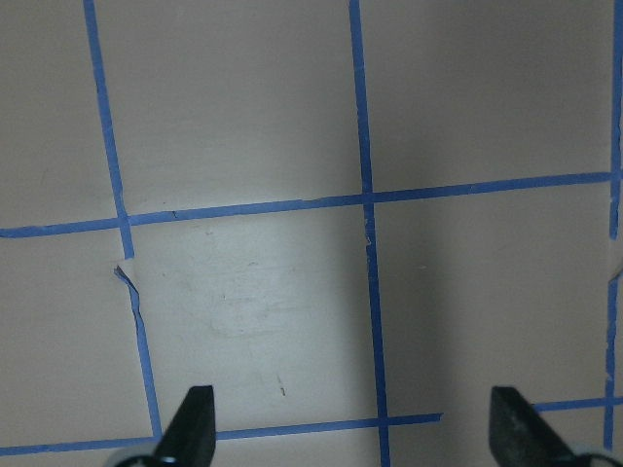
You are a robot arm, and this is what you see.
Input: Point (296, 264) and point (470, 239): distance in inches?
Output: 6.9
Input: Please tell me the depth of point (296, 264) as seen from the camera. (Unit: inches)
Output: 17.7
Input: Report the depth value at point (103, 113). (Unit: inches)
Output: 16.7
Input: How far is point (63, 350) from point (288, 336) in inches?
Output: 9.2
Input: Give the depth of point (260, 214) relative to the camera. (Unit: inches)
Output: 17.3
